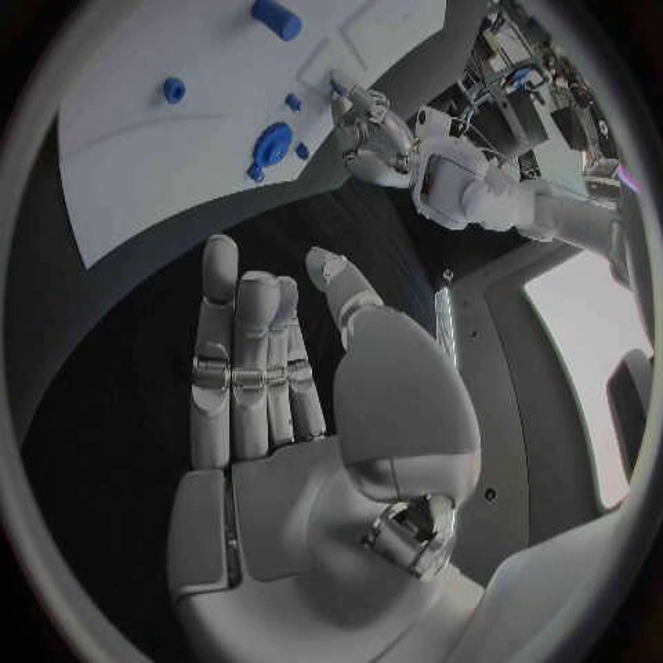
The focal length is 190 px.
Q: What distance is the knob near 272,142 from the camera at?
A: 7.4 in
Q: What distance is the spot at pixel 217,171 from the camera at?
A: 6.7 in
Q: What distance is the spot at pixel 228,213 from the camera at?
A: 11.1 in
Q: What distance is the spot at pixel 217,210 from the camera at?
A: 9.9 in
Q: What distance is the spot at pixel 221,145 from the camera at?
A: 5.6 in
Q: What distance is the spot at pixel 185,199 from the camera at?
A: 6.3 in
